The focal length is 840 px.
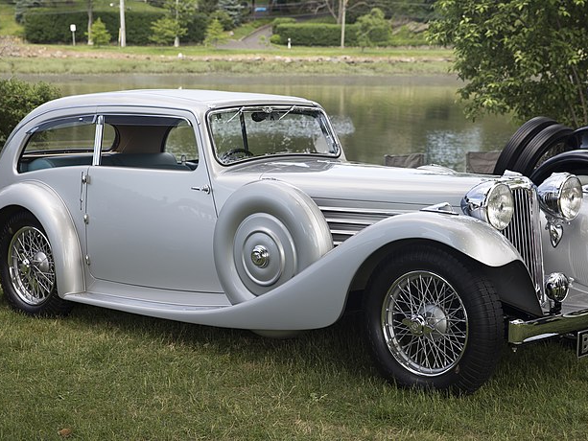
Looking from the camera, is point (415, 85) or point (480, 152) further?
point (415, 85)

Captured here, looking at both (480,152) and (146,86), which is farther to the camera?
(146,86)

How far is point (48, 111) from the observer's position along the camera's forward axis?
6.50 metres

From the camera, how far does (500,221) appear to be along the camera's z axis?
15.0 ft

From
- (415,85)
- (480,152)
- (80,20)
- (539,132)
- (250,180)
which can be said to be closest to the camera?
(250,180)

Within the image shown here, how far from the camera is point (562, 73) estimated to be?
46.1 feet

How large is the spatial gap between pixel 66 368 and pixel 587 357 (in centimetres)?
325

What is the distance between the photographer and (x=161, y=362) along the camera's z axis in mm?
5256

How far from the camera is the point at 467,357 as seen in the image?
437 cm

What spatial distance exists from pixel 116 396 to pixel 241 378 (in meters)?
0.74

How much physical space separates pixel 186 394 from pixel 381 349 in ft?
3.68

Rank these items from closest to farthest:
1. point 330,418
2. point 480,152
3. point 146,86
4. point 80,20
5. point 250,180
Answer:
1. point 330,418
2. point 250,180
3. point 480,152
4. point 146,86
5. point 80,20

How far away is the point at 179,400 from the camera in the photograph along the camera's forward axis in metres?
4.63

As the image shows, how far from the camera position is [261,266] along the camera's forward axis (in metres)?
5.16

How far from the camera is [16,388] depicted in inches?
190

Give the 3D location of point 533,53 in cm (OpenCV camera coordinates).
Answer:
(394, -275, 1374)

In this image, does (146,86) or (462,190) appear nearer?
(462,190)

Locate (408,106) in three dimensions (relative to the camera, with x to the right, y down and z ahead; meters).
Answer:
(4.79, -4.77, 35.13)

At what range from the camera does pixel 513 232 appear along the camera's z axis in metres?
4.80

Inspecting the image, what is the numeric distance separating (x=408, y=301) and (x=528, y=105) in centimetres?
1117

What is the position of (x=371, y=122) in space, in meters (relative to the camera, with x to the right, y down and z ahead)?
(2.70, -3.42, 29.17)

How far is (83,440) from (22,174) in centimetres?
300

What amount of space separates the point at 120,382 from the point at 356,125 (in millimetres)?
23834
